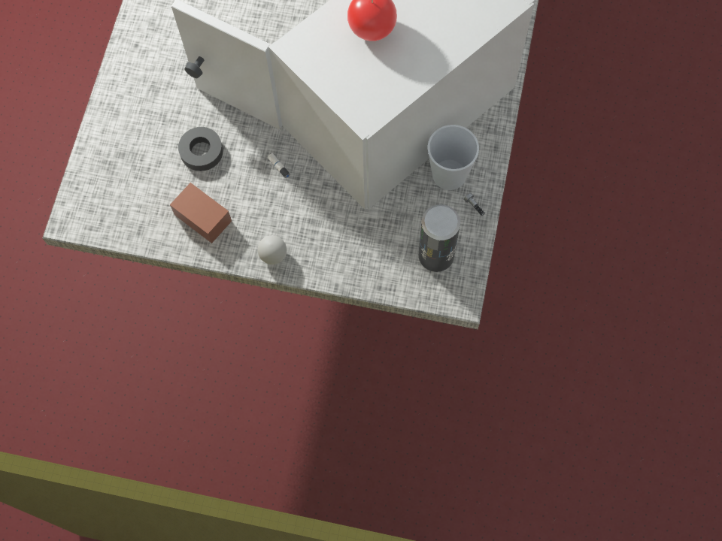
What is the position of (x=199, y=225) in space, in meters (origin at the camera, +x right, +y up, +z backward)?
(-0.236, 0.066, -1.569)

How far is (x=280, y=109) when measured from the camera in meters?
1.611

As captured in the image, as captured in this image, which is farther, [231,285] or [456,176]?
[231,285]

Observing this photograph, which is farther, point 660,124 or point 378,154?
point 660,124

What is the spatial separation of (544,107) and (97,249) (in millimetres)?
1201

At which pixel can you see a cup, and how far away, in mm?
(452,155), 1626 mm

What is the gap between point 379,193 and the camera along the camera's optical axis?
1.599 metres

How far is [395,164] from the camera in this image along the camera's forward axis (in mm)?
1552

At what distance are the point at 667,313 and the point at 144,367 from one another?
1100mm

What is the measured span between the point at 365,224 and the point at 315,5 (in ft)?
1.292

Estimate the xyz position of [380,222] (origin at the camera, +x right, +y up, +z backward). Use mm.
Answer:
(29, 72, -1608)

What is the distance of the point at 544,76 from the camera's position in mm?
2454

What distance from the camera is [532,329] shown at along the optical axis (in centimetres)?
224.6

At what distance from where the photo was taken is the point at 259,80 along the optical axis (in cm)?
154.1

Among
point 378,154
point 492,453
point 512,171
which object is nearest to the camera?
point 378,154

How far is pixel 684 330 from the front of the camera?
7.350ft

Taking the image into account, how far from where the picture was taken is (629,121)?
2411mm

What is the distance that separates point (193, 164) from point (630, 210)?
1.102 meters
